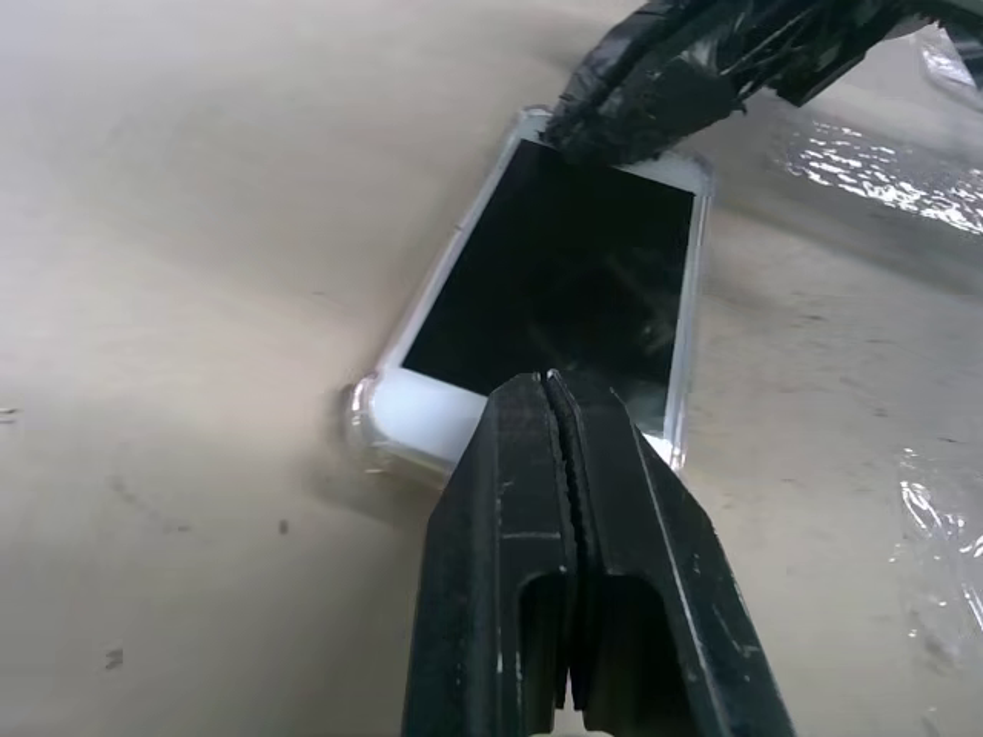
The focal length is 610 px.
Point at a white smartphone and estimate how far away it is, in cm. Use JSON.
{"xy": [569, 269], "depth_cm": 13.1}
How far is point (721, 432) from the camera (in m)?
0.118
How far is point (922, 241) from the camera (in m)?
0.173
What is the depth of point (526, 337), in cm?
11.9
